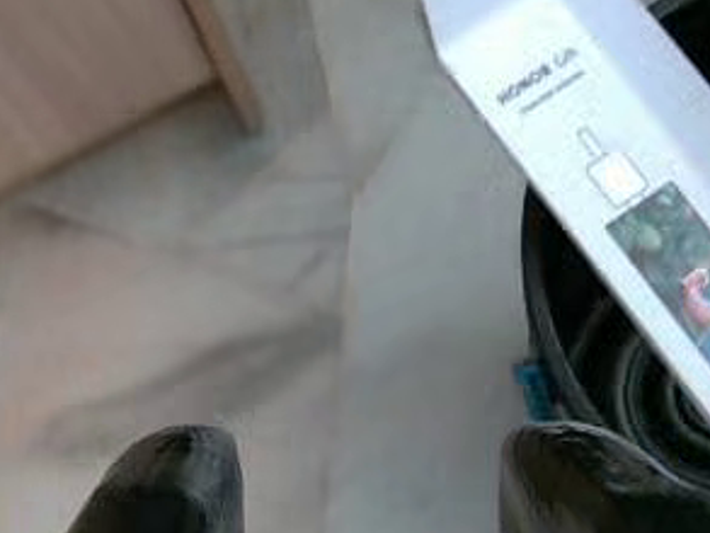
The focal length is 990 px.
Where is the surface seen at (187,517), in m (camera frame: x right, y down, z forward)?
(-0.013, 0.019, 0.072)

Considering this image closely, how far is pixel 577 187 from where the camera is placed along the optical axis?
41.5 cm

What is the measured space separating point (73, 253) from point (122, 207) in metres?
0.055

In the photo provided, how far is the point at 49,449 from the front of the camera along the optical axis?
28.96 inches

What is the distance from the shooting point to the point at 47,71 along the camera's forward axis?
25.08 inches

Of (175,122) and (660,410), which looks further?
(175,122)

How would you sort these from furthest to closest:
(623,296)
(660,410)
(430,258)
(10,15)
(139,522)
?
(430,258) > (660,410) > (10,15) > (623,296) > (139,522)

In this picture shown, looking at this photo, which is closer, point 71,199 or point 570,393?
point 570,393

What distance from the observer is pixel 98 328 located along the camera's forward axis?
0.769m

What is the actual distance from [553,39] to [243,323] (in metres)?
0.388

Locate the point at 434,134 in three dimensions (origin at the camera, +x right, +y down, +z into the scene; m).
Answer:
(0.061, -0.102, 0.792)

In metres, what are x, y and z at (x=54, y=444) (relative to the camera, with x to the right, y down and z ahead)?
(-0.234, 0.138, 0.737)

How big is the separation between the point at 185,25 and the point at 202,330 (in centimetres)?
22.7

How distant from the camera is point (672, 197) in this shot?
0.418 m

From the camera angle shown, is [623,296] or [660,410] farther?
[660,410]

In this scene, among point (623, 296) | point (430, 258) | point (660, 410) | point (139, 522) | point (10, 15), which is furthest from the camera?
point (430, 258)

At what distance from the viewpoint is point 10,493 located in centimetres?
72.7

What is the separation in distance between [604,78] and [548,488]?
372mm

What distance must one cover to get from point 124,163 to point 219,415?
0.235m

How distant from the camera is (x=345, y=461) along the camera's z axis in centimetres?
70.0

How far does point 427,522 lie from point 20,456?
1.045 ft

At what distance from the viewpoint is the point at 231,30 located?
0.850m

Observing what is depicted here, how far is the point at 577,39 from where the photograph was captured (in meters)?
0.436
